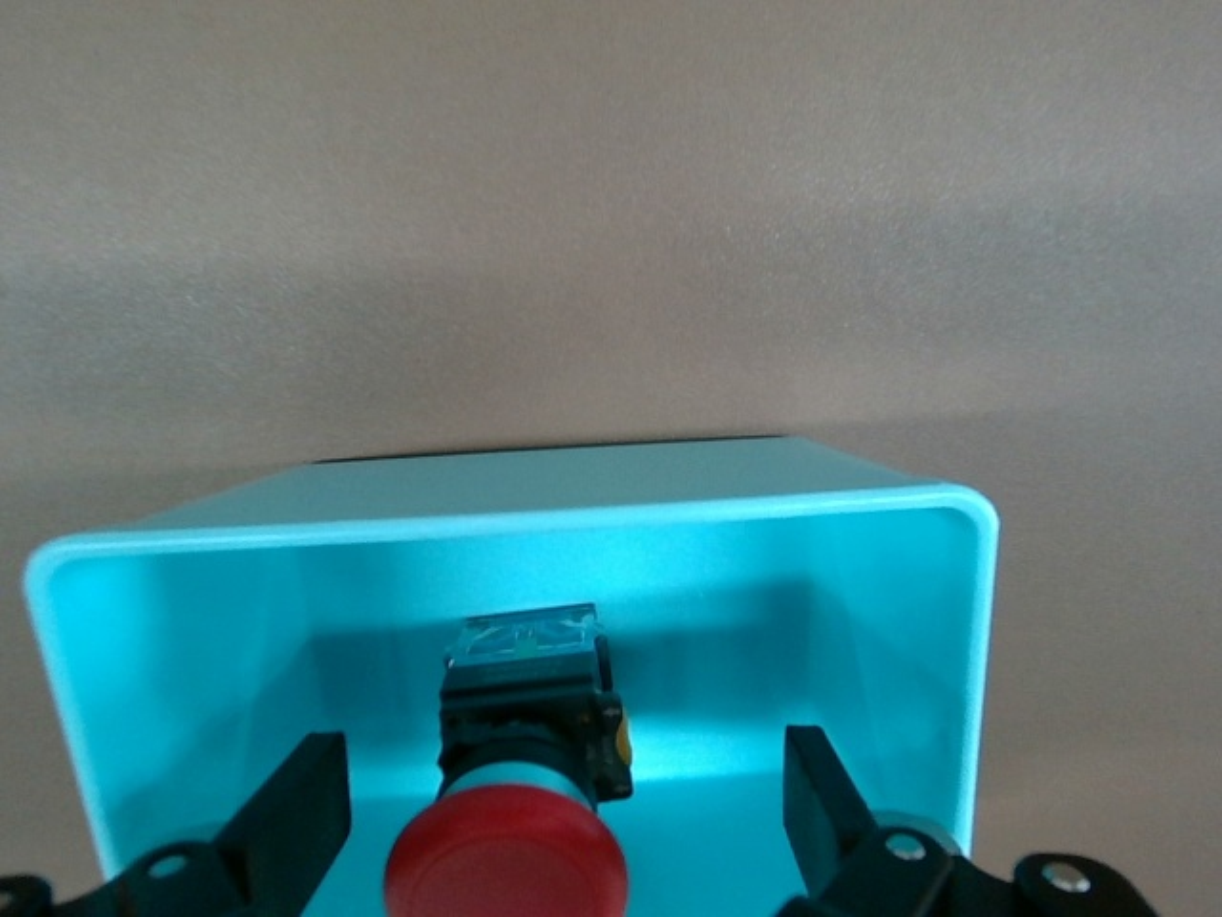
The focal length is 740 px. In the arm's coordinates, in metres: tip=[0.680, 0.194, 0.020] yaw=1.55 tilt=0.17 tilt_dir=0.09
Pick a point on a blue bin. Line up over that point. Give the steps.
Blue bin: at (917, 574)
Going straight down, the gripper lands at: (574, 676)
Error right in the image ≈ 0.064 m
Error up in the image ≈ 0.049 m
Image right, in the arm's axes = (cos(yaw), sin(yaw)) = (cos(1.55), sin(1.55)) = (0.021, 1.000)
Image up, in the arm's axes = (-sin(yaw), cos(yaw)) = (-1.000, 0.021)
Move = error right × image right + error up × image up = 0.064 × (0.021, 1.000) + 0.049 × (-1.000, 0.021) = (-0.048, 0.065) m
Target = tip + move = (0.680, 0.194) + (-0.048, 0.065) = (0.632, 0.259) m
Distance to move = √((-0.048)² + 0.065²) = 0.081 m
Lined up before moving (within 0.02 m)? 0.081 ≥ 0.02, so no
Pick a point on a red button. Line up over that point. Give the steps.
Red button: at (508, 870)
Going straight down, the gripper lands at: (574, 676)
Error right in the image ≈ -0.006 m
Error up in the image ≈ 0.017 m (as if seen from straight overhead; perspective puts the point's pixel below the landing spot)
Image right, in the arm's axes = (cos(yaw), sin(yaw)) = (cos(1.55), sin(1.55)) = (0.021, 1.000)
Image up, in the arm's axes = (-sin(yaw), cos(yaw)) = (-1.000, 0.021)
Move = error right × image right + error up × image up = -0.006 × (0.021, 1.000) + 0.017 × (-1.000, 0.021) = (-0.017, -0.006) m
Target = tip + move = (0.680, 0.194) + (-0.017, -0.006) = (0.663, 0.188) m
Distance to move = √((-0.017)² + (-0.006)²) = 0.018 m
Lined up before moving (within 0.02 m)? 0.018 < 0.02, so yes
